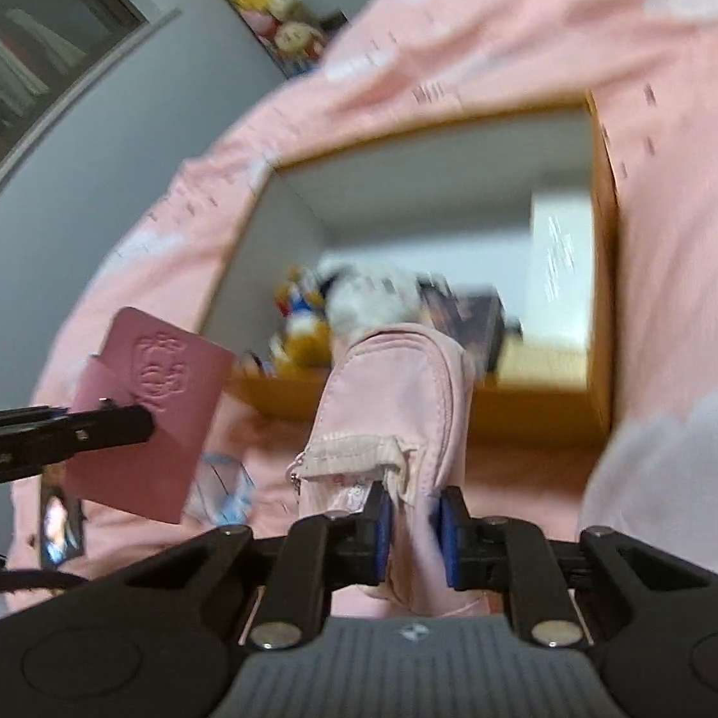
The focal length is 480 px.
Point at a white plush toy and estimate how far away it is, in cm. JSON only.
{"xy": [367, 296], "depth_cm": 34.3}
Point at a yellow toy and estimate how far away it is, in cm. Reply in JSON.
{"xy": [299, 346], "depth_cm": 36.1}
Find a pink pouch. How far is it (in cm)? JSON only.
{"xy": [392, 417], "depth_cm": 15.1}
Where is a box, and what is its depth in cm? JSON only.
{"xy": [438, 195], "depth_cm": 40.4}
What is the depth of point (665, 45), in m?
0.386
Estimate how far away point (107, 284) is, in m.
0.491
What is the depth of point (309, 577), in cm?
7.2
